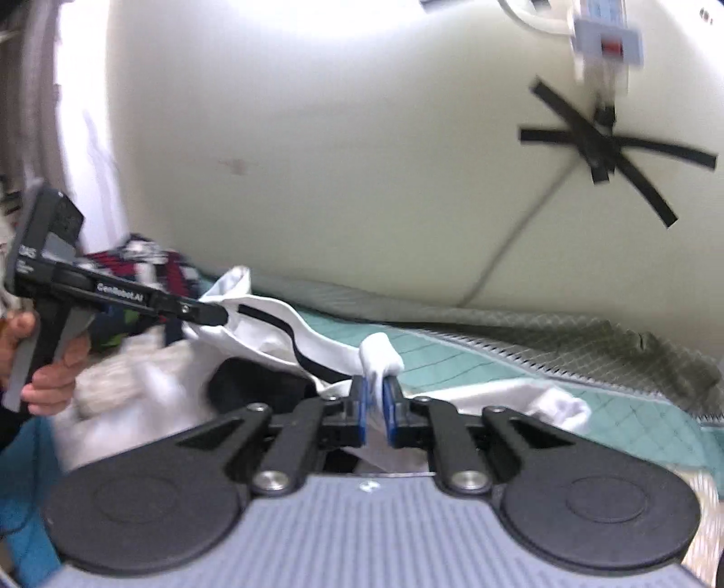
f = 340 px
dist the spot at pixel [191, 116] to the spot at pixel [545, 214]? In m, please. 0.566 metres
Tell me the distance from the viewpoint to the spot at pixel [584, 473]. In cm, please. 5.3 centimetres
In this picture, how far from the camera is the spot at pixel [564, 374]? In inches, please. 11.5 inches
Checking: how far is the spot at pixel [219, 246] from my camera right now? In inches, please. 22.7 inches
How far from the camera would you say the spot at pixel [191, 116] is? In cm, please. 45.1 centimetres
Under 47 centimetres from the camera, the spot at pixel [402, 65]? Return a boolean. true
